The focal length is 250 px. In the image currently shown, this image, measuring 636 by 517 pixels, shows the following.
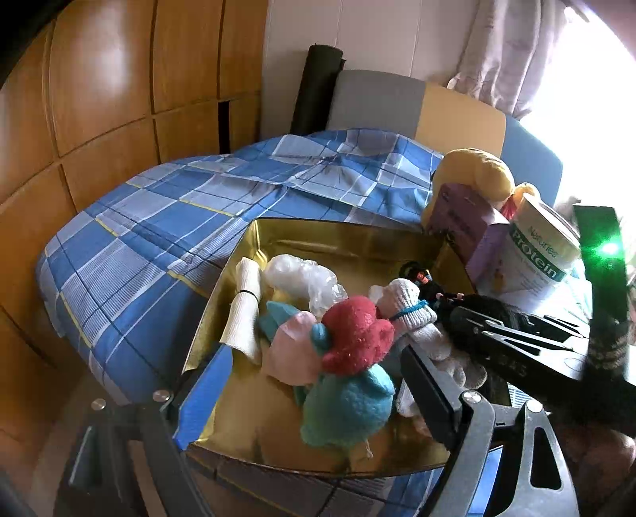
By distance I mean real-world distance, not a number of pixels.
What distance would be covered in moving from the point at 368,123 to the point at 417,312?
3.123 ft

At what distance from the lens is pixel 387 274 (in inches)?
12.78

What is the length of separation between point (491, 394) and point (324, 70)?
1255 mm

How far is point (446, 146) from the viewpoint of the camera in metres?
0.777

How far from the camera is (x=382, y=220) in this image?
0.420 meters

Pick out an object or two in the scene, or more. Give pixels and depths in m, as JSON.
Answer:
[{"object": "blue checked blanket", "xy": [159, 222], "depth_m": 0.379}, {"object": "teal soft toy", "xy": [349, 410], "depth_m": 0.139}]

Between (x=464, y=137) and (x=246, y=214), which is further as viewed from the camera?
(x=464, y=137)

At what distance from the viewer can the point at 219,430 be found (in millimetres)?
171

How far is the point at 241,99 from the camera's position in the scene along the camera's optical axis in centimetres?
97.2

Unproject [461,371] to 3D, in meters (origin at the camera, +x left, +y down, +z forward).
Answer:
(-0.122, 0.078, 0.167)

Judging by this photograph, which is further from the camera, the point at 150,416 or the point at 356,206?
the point at 356,206

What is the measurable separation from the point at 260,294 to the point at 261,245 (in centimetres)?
11.4

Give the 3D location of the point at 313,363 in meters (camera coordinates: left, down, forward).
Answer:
(0.002, 0.067, 0.182)

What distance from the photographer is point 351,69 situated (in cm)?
82.4

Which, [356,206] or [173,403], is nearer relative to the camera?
[173,403]

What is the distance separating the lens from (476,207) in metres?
0.253

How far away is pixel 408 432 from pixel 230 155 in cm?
82.8

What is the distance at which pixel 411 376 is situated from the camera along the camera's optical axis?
0.289 ft
